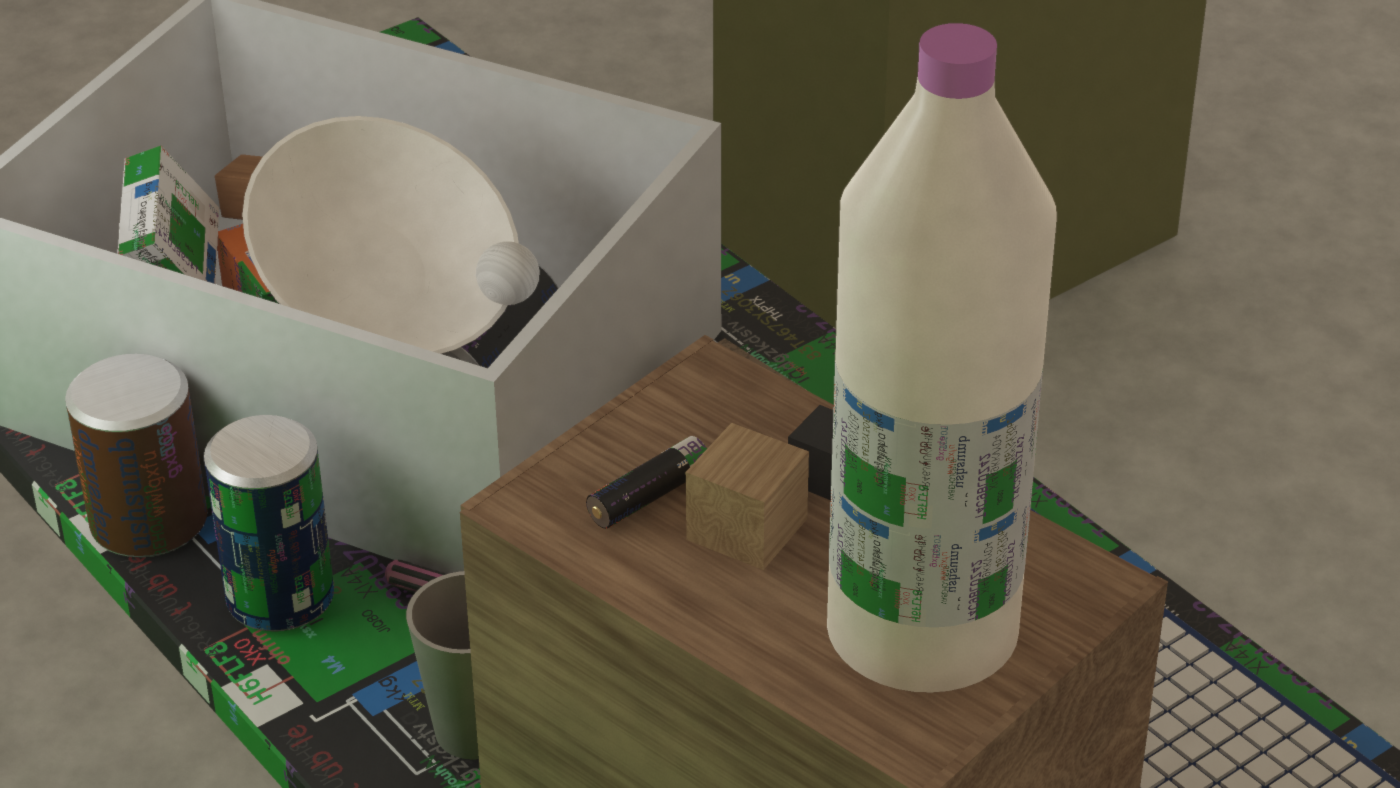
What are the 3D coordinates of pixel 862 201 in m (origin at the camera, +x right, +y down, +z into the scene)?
(0.065, -0.077, 1.123)

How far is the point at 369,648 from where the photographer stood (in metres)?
1.683

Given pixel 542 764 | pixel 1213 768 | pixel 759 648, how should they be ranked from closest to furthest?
1. pixel 759 648
2. pixel 542 764
3. pixel 1213 768

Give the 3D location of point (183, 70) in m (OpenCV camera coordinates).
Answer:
(-0.359, -0.225, 1.944)

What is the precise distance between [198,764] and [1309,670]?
45.88 inches

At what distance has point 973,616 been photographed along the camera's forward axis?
4.024 feet

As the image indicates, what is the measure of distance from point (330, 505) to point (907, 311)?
70.2 cm

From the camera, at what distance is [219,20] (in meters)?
1.958

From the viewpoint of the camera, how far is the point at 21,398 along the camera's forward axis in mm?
1822

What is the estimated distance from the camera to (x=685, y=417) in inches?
55.23

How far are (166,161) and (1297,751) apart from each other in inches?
32.33

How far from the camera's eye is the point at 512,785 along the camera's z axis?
144.4 centimetres

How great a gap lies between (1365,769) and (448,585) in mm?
529

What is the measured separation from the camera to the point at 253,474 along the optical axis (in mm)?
1621

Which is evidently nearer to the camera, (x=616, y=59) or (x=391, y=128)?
(x=391, y=128)

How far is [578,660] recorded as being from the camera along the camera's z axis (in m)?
1.340

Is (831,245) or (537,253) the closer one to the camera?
(537,253)
